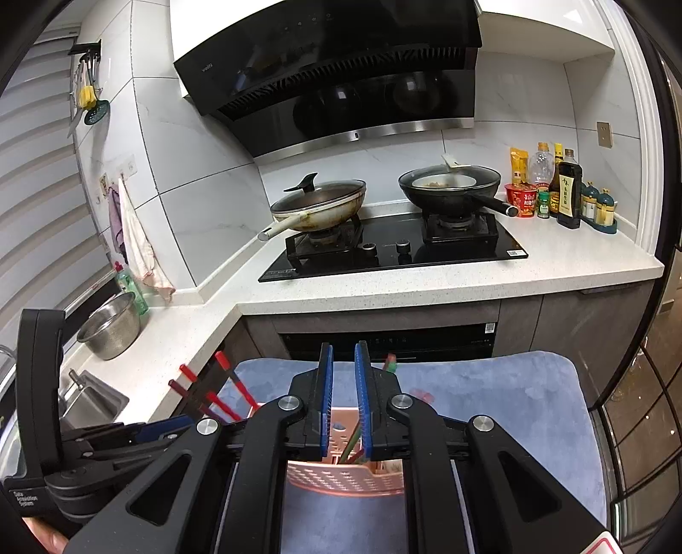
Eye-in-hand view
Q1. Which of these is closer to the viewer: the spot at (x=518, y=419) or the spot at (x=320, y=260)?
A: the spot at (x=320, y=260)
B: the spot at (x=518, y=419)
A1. B: the spot at (x=518, y=419)

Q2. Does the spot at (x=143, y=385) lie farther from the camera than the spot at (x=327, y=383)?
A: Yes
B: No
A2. A: Yes

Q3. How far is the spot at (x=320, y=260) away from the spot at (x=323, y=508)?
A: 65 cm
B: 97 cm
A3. A: 65 cm

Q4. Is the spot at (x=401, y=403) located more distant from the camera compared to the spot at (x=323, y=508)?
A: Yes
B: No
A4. B: No

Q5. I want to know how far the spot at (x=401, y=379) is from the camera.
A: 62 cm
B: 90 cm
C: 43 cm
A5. C: 43 cm

